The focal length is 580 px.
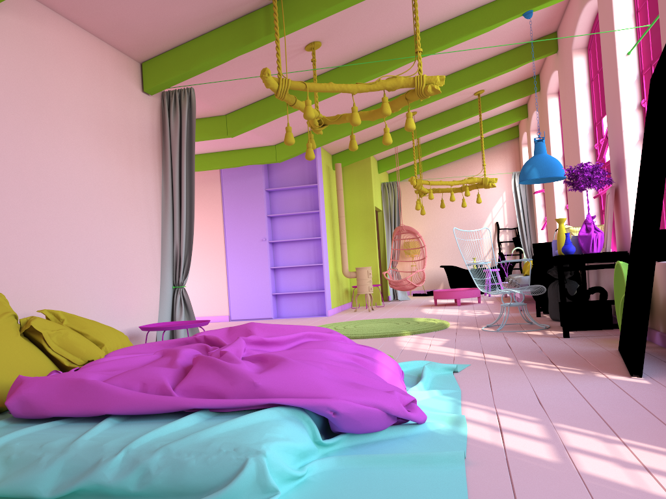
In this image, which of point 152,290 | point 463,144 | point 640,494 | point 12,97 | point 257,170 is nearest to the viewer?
point 640,494

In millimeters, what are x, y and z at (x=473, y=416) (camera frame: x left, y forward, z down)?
(-743, 3056, 852)

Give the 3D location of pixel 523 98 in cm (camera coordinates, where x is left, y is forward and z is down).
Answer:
(-395, 1194, -327)

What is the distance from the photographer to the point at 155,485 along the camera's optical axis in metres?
2.12

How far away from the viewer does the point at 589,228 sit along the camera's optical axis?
229 inches

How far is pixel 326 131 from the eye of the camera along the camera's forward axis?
931 centimetres

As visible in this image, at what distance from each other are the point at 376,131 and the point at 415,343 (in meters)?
5.71

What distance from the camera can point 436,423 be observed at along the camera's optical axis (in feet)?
9.55

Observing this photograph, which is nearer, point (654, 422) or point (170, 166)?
point (654, 422)

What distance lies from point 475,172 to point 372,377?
12.6 metres

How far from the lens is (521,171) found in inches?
264

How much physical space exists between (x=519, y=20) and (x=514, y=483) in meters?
7.05

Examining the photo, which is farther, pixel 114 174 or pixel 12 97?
pixel 114 174

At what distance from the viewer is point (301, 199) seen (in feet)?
34.3

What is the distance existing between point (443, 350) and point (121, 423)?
349 centimetres

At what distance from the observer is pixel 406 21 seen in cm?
656

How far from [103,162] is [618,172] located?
493 cm

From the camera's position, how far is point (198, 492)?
209cm

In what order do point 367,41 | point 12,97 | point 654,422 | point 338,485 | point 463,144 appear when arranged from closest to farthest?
point 338,485
point 654,422
point 12,97
point 367,41
point 463,144

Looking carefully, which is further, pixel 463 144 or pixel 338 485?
pixel 463 144

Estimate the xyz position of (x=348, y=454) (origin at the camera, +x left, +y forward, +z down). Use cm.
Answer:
(-7, 257, 88)

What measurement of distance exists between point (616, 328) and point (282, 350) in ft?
12.3

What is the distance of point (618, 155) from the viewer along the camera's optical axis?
5774mm
